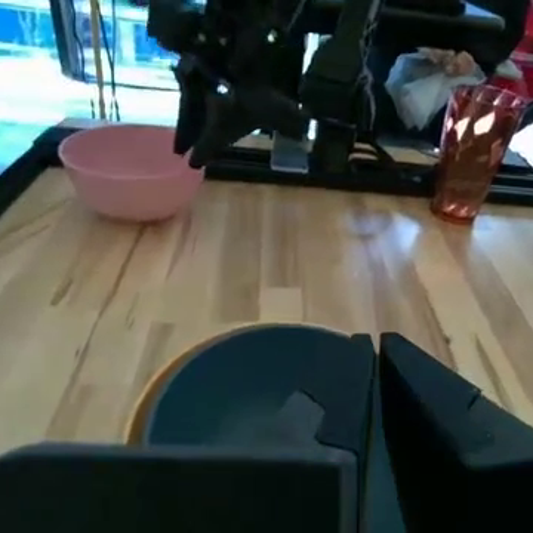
Estimate the bowl seen at (136, 182)'s real width, not how big it looks in the image. Give it in inches. Leave out the unit.
5

What's the distance to the bowl seen at (136, 182) from the camera position? Give it in inches. Leave out the unit.
18

